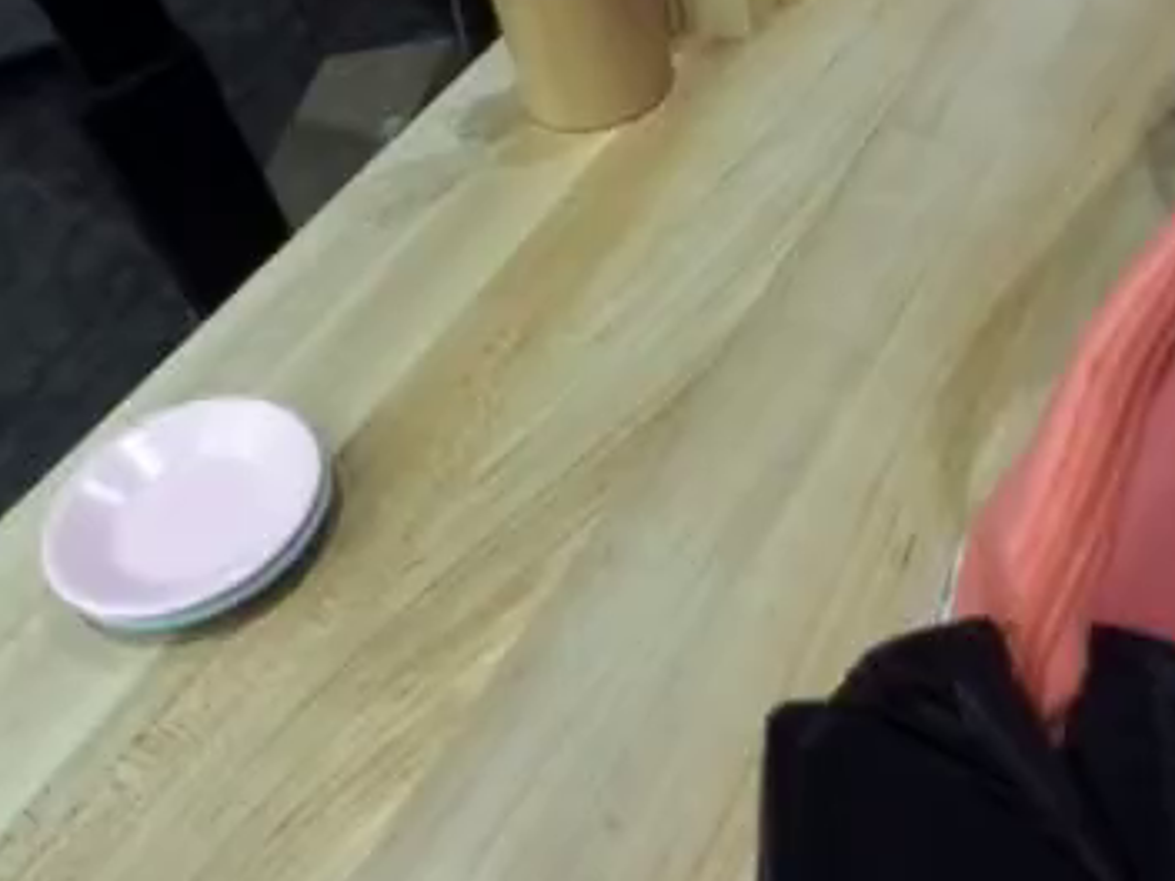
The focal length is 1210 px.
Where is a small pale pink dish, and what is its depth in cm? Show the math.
Pixel: (185, 512)
Edges: (54, 586), (316, 440)
Size in the image = √((316 - 54)² + (586 - 440)²) = 300 px
Actual size ≈ 7.8 cm
Depth = focal length × actual size / size in the image = 1210 × 7.8 / 300 = 31.5 cm
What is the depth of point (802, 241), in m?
0.396
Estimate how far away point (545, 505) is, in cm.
34.2
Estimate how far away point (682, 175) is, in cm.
42.8
